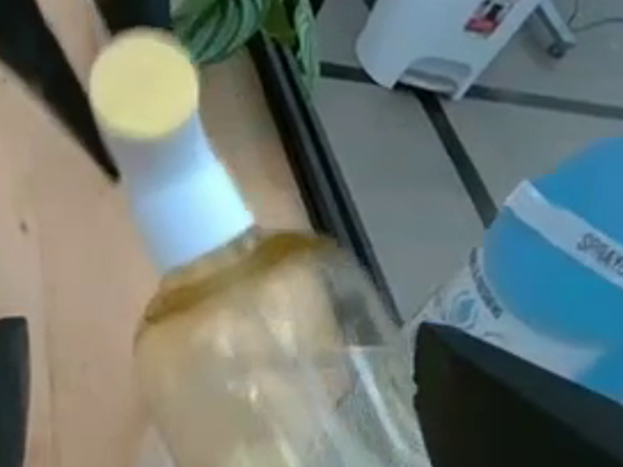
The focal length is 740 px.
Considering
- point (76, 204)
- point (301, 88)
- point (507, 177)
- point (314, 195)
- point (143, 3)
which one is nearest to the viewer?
point (143, 3)

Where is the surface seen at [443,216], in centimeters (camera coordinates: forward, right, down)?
(192.7, 30.9, -4.3)

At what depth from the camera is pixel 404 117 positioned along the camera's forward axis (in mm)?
2151

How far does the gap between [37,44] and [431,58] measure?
2.04 meters

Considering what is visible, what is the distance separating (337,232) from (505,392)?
13.05 inches

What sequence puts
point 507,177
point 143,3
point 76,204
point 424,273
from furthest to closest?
point 507,177
point 424,273
point 76,204
point 143,3

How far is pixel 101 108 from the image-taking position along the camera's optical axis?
0.17 meters

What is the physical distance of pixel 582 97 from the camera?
2639 millimetres

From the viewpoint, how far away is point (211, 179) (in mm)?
187

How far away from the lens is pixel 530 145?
2315mm

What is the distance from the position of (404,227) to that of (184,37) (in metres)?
1.46

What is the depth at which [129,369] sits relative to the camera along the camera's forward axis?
0.33 meters

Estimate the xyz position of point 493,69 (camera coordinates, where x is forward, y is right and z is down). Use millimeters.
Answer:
(2541, 564, -526)

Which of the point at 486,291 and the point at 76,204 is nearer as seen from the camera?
the point at 486,291

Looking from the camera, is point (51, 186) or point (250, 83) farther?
point (250, 83)

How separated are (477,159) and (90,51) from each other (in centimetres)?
179.5

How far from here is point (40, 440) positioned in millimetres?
291

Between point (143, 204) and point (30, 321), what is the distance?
6.59 inches

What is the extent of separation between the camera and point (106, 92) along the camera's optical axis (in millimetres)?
173

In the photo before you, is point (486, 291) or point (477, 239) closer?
point (486, 291)

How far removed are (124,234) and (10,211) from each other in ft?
0.20

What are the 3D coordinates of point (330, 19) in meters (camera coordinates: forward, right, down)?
(2.347, 0.050, -0.662)

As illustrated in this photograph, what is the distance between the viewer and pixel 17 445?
0.09m
